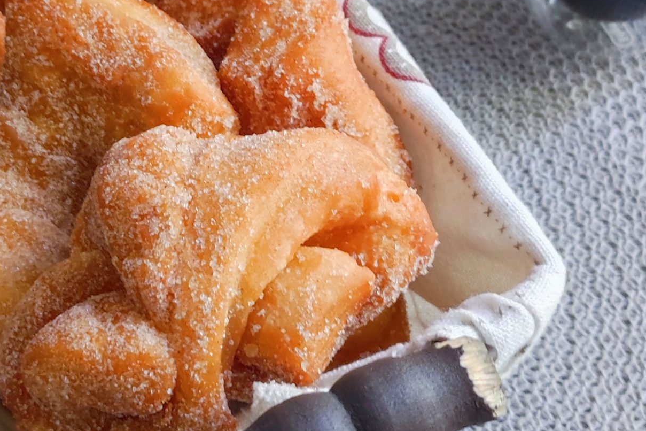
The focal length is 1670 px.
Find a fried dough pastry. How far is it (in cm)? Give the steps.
Pixel: (199, 288)
Opposite edges: (18, 420), (380, 161)
Apparent span = sqrt((380 - 18)^2 + (420 - 161)^2) = 445 px
Real span ≈ 12.6 cm
Distance from the camera = focal length * real span / apparent span = 1670 * 12.6 / 445 = 47.3 cm
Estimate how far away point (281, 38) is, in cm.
52.5
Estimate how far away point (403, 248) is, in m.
0.491
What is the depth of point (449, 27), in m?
0.692
